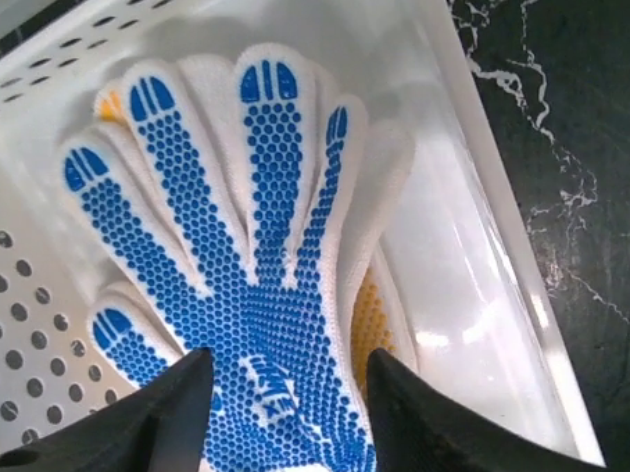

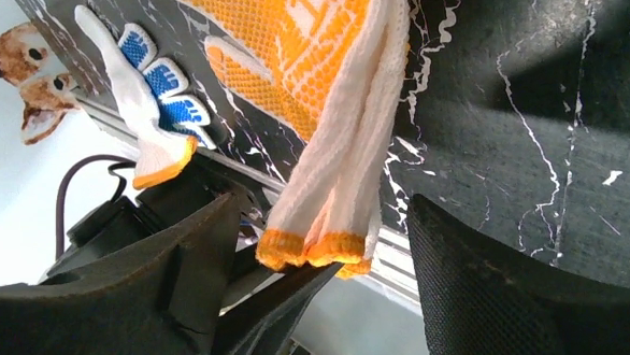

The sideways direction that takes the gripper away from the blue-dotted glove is right.
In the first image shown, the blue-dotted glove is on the left.
